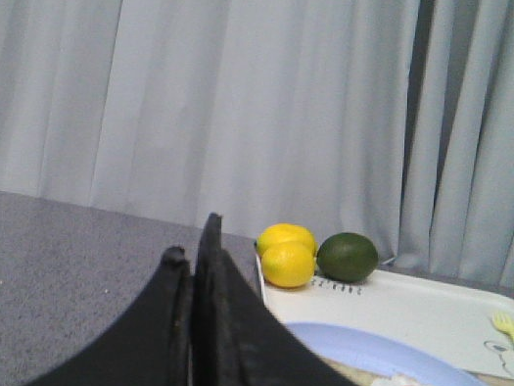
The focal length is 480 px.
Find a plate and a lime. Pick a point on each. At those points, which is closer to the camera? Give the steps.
Plate: pixel (353, 347), depth ≈ 44.3 cm
Lime: pixel (348, 259), depth ≈ 64.6 cm
Depths: 44.3 < 64.6
Closer to the camera: plate
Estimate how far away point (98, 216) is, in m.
0.778
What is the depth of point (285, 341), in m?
0.077
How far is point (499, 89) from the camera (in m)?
0.763
